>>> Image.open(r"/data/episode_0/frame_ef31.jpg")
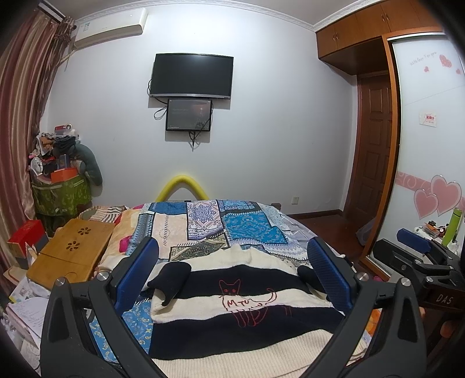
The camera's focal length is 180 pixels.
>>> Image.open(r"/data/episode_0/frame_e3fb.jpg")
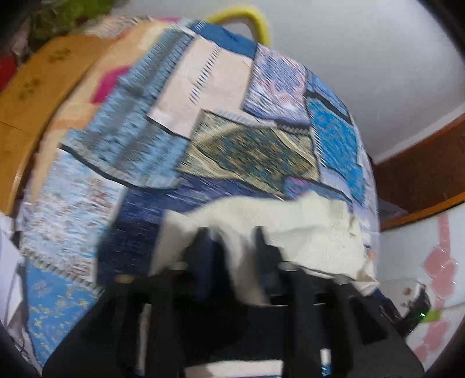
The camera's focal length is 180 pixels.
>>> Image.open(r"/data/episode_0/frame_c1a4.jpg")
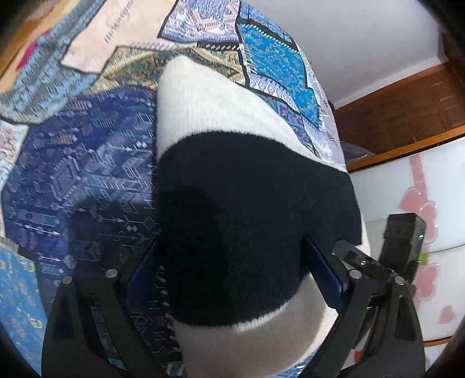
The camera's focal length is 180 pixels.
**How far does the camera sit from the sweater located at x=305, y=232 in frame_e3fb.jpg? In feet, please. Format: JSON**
{"result_ft": 0.7}

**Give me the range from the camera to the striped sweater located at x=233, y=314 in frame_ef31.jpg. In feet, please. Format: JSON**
{"result_ft": 0.9}

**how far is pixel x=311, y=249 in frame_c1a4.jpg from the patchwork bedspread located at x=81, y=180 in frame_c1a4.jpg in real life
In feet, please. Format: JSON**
{"result_ft": 0.6}

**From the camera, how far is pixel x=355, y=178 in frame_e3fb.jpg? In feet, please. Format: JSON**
{"result_ft": 1.5}

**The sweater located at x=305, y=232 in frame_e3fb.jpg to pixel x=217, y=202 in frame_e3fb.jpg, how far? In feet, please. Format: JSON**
{"result_ft": 0.4}

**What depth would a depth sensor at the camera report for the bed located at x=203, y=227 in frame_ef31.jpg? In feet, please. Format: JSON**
{"result_ft": 2.7}

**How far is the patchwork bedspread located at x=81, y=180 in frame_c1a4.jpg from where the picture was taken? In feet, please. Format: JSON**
{"result_ft": 0.3}

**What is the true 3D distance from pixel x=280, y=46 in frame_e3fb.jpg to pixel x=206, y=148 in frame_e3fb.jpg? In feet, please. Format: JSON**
{"result_ft": 3.9}

